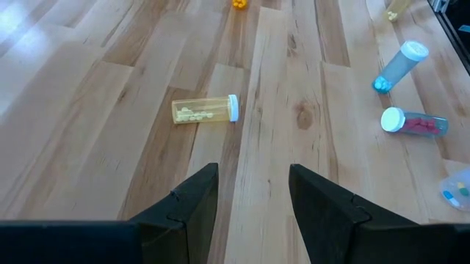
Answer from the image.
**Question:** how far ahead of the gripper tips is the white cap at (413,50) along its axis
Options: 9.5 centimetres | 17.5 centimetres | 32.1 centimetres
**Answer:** 17.5 centimetres

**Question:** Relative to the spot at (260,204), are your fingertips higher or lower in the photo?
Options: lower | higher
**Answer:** higher

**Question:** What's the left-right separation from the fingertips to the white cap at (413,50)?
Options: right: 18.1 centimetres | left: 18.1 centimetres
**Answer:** right: 18.1 centimetres

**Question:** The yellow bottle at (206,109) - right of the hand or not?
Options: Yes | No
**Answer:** No

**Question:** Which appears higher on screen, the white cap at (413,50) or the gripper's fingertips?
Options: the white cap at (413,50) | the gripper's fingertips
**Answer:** the white cap at (413,50)

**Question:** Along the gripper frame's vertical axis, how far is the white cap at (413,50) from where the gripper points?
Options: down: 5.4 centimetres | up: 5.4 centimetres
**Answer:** up: 5.4 centimetres

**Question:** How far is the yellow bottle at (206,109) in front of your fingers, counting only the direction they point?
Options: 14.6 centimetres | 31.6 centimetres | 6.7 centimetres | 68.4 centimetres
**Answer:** 14.6 centimetres

